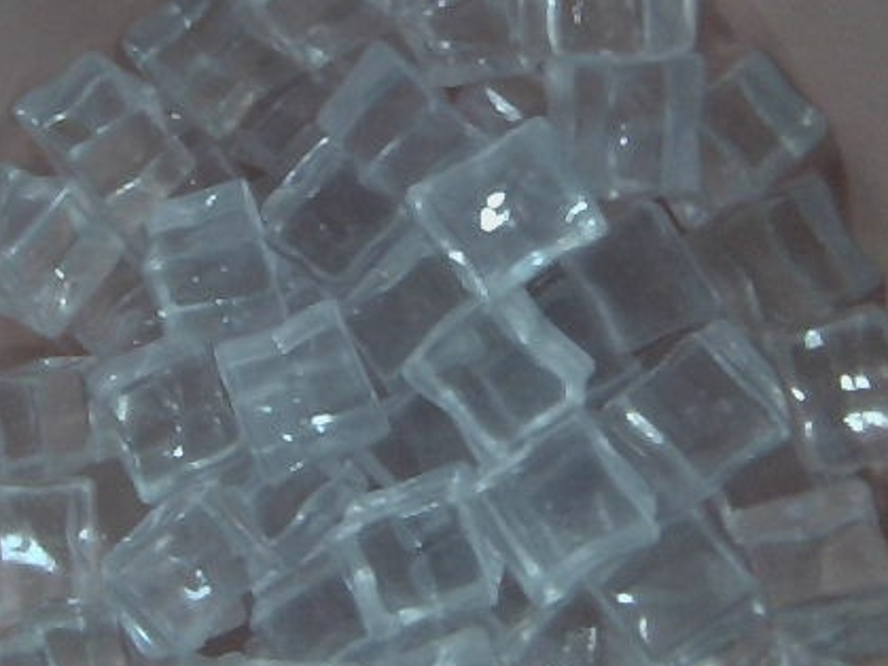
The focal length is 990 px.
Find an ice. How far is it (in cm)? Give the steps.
Pixel: (26, 541)
Edge pixels: (22, 487), (29, 614)
Apparent span = √((29 - 22)² + (614 - 487)²) = 127 px
True span ≈ 2.2 cm
Depth = focal length × true span / apparent span = 990 × 2.2 / 127 = 17.1 cm
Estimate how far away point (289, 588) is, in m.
0.17
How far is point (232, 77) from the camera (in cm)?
17.6
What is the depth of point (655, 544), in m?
0.17
